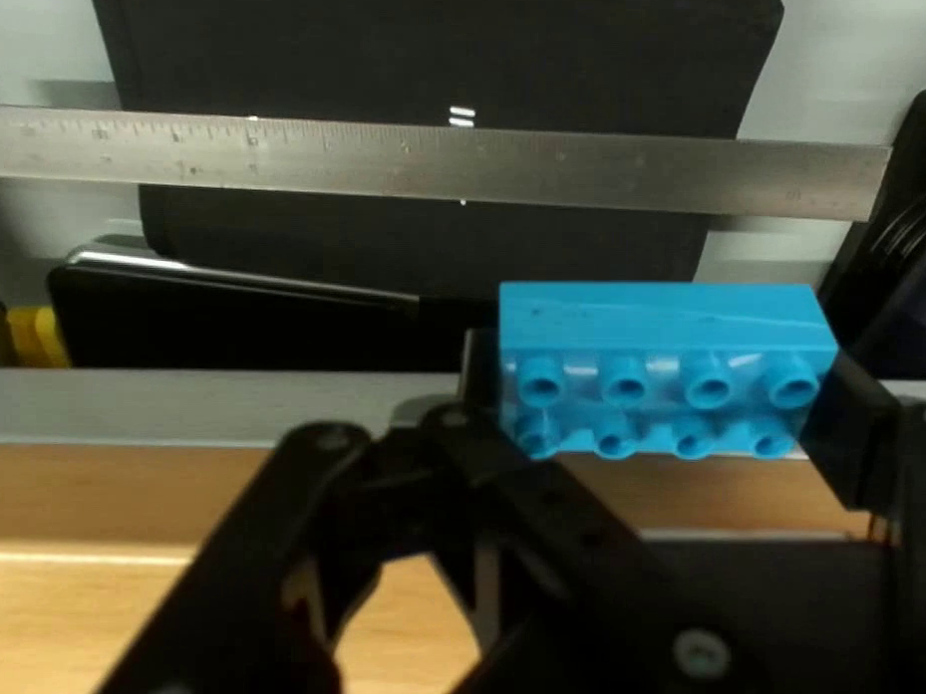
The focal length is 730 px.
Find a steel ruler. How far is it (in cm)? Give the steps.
Pixel: (680, 174)
Edge pixels: (417, 197), (421, 126)
Span in the image = √((421 − 417)² + (197 − 126)²) = 71 px
Actual span ≈ 2.6 cm
Depth = focal length × actual span ÷ span in the image = 730 × 2.6 ÷ 71 = 26.7 cm
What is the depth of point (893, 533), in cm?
9.1
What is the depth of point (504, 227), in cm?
28.0
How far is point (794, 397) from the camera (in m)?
0.15
